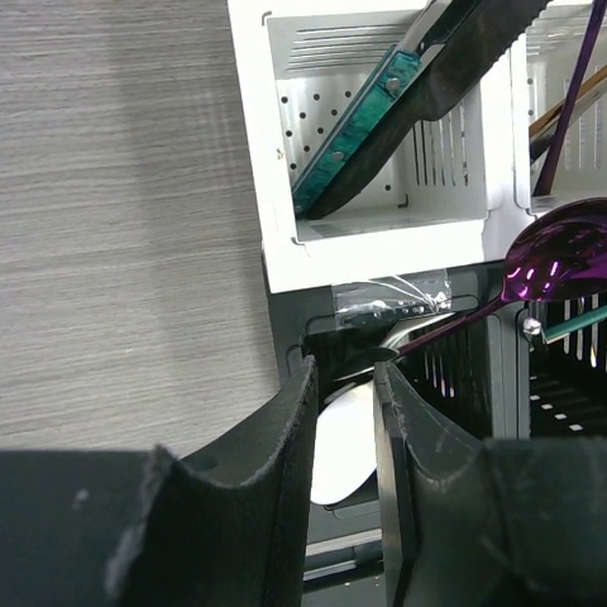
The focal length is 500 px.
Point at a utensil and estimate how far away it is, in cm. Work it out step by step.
Location: (455, 41)
Endpoints: (378, 67), (436, 119)
Apparent span = √((436 - 378)² + (119 - 67)²) = 78 px
Actual span ≈ 3.0 cm
Depth = focal length · actual span / apparent span = 500 · 3.0 / 78 = 19.2 cm
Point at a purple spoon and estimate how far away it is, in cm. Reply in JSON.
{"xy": [591, 245], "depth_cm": 15.9}
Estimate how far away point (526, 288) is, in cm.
17.9
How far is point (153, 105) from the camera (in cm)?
27.2
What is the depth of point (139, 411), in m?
0.31
